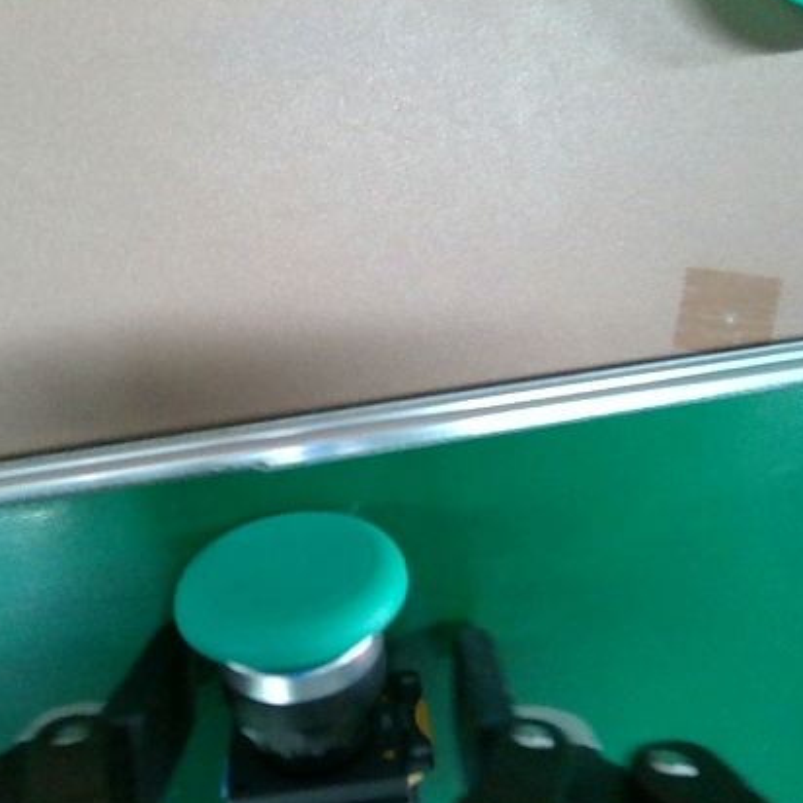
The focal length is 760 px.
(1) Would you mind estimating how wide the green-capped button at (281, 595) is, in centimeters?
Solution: about 4.0 centimeters
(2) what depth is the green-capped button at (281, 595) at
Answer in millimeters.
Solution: about 128 millimeters
